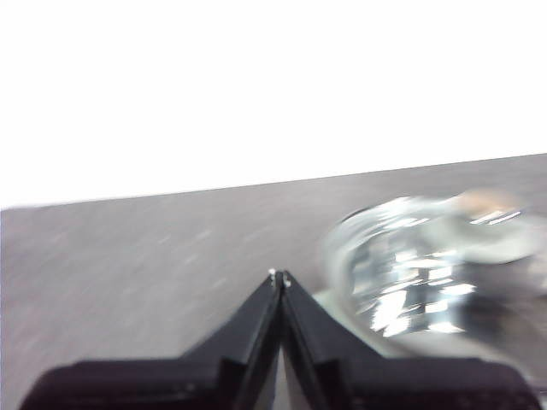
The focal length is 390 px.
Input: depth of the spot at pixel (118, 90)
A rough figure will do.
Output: Its depth is about 716 mm.
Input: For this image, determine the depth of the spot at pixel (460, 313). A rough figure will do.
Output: It's roughly 351 mm from the lens.
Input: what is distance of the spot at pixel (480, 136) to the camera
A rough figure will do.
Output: Around 878 mm.
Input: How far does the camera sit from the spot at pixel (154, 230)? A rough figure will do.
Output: The spot at pixel (154, 230) sits about 669 mm away.
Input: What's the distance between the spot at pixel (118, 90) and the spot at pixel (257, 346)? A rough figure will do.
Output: Approximately 737 mm.
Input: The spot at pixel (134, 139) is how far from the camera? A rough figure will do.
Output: I'd estimate 758 mm.
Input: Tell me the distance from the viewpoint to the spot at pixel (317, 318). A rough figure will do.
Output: The depth is 96 mm.
